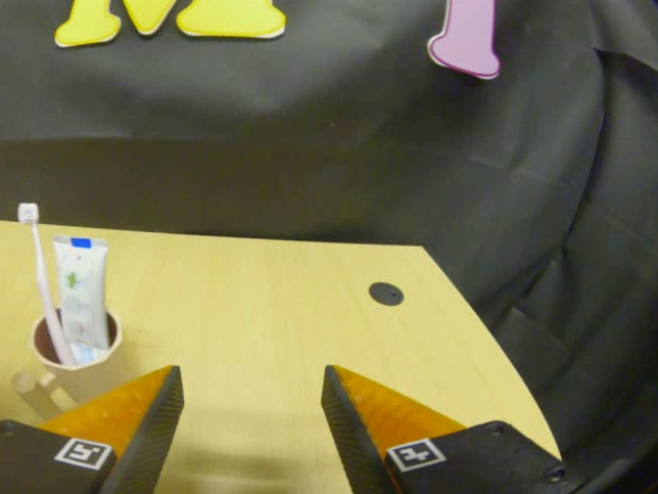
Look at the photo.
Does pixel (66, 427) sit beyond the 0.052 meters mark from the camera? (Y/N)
Y.
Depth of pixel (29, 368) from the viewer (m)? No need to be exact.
0.21 meters.
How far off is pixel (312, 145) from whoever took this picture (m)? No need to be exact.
0.49 meters.
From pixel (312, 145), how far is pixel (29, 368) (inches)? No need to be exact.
20 inches.
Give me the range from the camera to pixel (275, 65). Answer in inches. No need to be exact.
16 inches.
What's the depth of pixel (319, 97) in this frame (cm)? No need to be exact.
44 centimeters.
